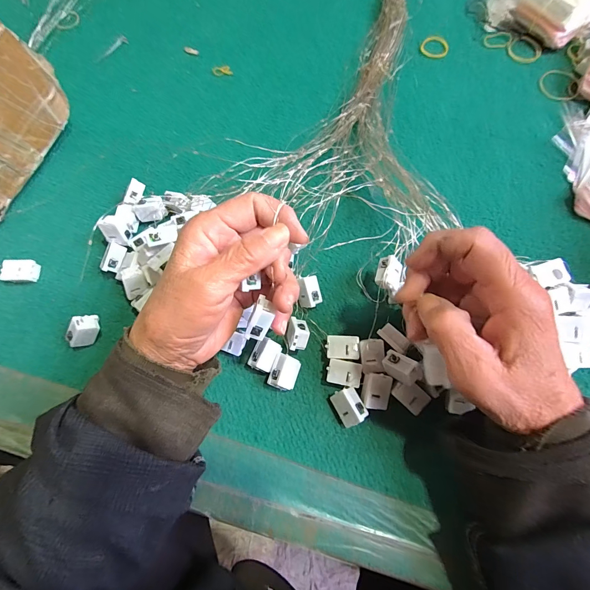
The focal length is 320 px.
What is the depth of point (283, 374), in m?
0.253
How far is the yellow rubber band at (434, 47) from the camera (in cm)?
39.3
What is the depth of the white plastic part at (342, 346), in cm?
27.0
